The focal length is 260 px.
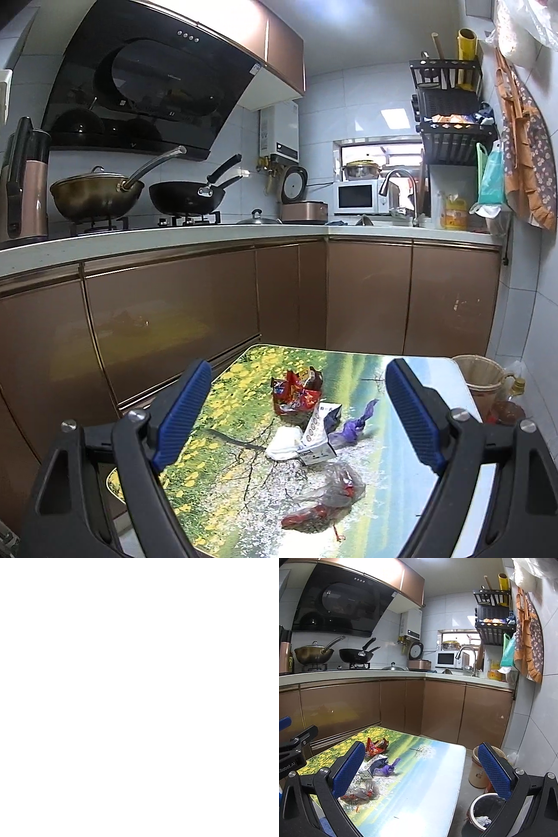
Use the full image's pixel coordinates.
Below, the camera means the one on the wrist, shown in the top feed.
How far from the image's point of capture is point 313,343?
1339mm

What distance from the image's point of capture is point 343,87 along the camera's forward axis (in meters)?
1.653

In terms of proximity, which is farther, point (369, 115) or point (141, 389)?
point (369, 115)

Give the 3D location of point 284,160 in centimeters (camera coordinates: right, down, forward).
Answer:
(3.0, -84.0, 172.7)

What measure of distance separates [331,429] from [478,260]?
106.9cm

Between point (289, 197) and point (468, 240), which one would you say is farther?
point (289, 197)

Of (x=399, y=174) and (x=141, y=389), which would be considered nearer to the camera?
(x=141, y=389)

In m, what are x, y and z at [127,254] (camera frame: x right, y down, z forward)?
(-0.334, -0.055, 0.507)

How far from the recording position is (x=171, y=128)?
3.214 ft

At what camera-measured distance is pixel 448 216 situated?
4.532ft

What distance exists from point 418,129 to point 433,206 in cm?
62.3

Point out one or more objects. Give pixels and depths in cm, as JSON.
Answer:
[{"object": "trash", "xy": [315, 421], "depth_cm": 37.7}, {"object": "counter", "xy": [381, 231], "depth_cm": 120.4}]

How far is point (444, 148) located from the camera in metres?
1.137

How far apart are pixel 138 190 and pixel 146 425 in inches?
31.85

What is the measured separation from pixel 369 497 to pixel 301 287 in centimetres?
96.7

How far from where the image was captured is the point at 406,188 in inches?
63.49

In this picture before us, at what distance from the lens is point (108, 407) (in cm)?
46.0

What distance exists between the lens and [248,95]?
4.386 feet
